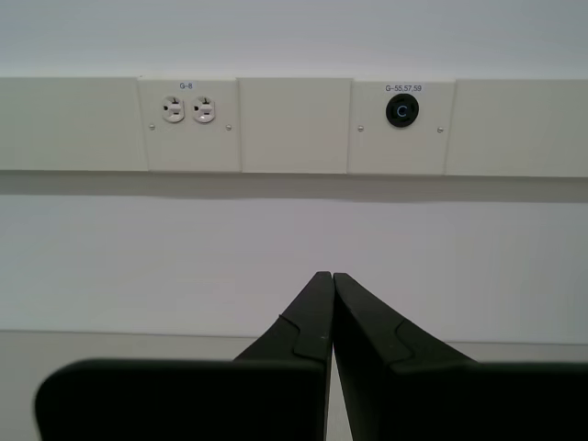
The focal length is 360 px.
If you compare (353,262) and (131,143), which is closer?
(131,143)

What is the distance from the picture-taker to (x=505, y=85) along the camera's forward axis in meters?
0.442

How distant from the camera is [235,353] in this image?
57.9 cm

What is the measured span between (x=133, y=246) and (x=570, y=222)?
26.53 inches

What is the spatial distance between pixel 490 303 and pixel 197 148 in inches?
20.43

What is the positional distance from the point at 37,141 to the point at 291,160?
357 mm

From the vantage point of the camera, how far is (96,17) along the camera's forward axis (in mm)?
453

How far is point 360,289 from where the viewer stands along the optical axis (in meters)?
0.093

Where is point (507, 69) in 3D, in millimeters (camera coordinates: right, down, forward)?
(267, -201, 457)

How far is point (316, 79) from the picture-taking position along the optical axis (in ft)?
1.465

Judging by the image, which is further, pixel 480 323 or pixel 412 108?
pixel 480 323

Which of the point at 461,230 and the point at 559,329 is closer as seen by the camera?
the point at 461,230

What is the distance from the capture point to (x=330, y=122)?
465 millimetres

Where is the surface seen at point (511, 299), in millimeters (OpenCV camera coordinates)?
(342, 123, 578)

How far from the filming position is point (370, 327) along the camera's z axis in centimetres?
7.0

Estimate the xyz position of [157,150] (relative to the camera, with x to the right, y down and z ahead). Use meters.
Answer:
(-0.199, -0.102, 0.487)

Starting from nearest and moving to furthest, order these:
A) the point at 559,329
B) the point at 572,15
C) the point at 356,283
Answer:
the point at 356,283 → the point at 572,15 → the point at 559,329

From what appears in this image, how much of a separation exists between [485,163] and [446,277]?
0.620 feet

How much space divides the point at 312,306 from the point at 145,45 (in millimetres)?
504

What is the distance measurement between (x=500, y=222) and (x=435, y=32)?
0.942ft

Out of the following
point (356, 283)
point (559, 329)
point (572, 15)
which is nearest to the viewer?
point (356, 283)

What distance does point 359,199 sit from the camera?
52.7 cm

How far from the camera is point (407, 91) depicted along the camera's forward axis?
0.447m
